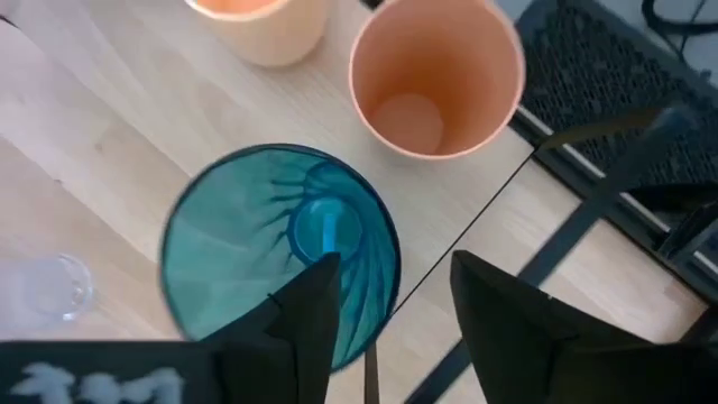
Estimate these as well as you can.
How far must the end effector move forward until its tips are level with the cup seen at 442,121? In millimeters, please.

187 millimeters from the fingertips.

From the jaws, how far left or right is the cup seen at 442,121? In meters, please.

Maybe 0.052 meters to the right.

